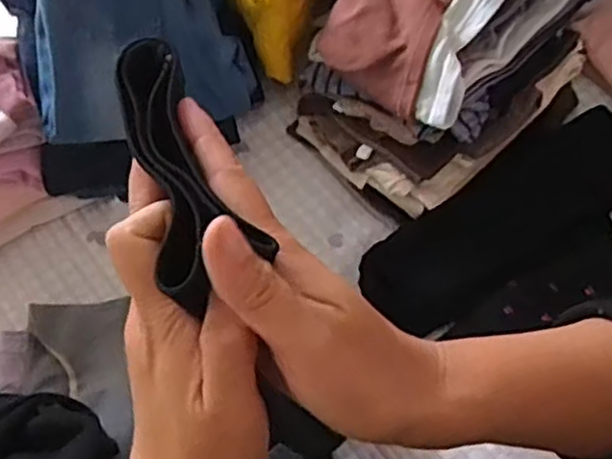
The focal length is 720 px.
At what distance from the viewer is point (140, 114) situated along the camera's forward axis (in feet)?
0.95

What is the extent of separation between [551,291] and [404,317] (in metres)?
0.18

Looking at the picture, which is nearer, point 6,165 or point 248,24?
point 6,165

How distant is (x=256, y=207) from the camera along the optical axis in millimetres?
276

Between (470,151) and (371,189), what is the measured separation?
135 mm

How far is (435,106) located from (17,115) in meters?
0.49

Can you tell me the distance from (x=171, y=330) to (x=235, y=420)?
41mm

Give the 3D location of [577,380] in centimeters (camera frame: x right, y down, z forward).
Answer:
(10.5, 5.8, 28.5)

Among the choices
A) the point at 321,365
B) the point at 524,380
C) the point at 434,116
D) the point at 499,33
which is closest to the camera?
the point at 321,365

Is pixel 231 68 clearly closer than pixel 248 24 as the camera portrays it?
Yes

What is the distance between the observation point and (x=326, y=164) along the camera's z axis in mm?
1015

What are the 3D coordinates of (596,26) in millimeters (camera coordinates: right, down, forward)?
(422, -297, 1081)

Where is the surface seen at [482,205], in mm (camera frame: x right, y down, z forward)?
(229, -31, 955)

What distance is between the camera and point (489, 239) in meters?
0.94

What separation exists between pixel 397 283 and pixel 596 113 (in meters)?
0.39

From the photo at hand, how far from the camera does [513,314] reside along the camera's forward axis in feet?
2.92

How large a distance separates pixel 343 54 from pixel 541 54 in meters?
0.28

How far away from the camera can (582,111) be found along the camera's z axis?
3.392ft

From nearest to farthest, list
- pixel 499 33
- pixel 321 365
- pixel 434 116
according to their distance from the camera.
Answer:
pixel 321 365 < pixel 434 116 < pixel 499 33

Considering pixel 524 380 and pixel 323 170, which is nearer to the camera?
pixel 524 380

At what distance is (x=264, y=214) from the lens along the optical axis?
27.6 centimetres

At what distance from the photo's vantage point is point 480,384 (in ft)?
0.91

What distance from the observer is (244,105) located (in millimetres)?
903
